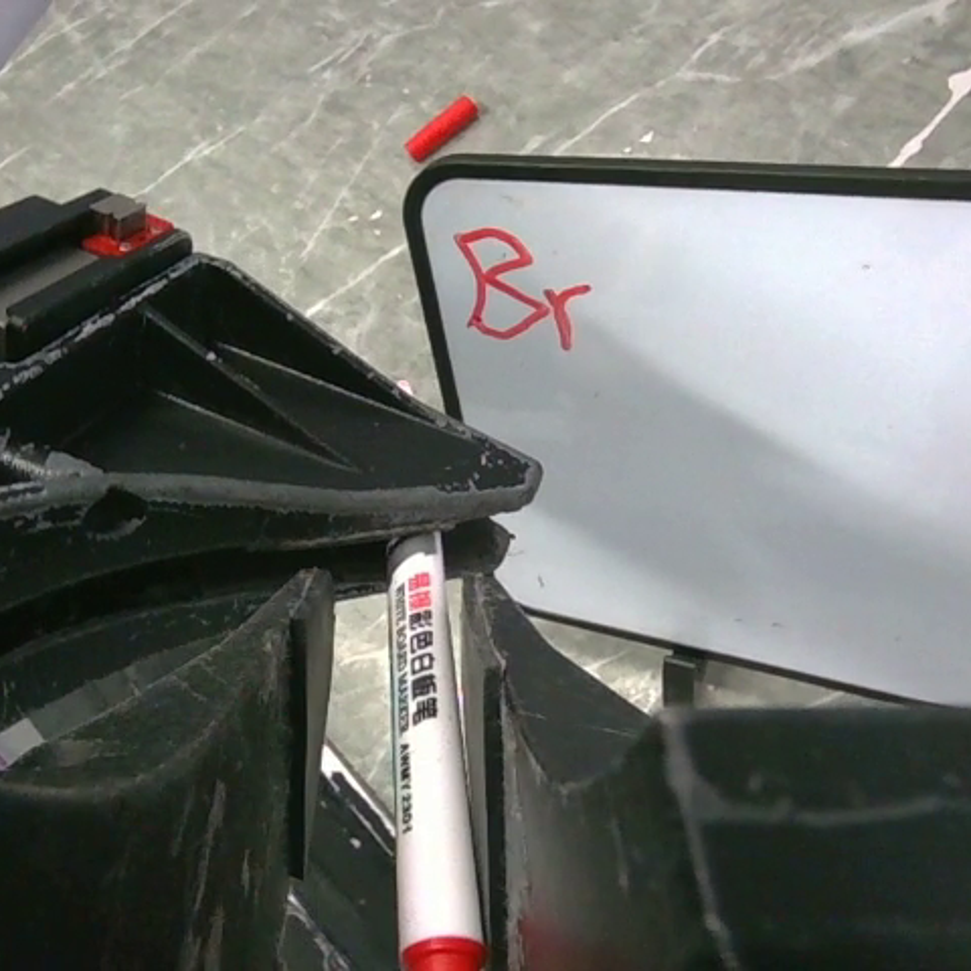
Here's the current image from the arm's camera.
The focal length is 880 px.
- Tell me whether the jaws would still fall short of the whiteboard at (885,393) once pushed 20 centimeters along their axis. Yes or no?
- no
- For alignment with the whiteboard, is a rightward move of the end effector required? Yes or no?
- yes
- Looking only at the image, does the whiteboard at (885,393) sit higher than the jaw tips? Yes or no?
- Yes.
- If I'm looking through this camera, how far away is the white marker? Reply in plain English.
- It's 11.4 centimeters away.
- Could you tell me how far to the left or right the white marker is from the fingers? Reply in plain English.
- Close to 0.6 centimeters right.
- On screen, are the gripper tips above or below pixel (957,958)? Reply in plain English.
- The gripper tips appear above pixel (957,958) in the frame.
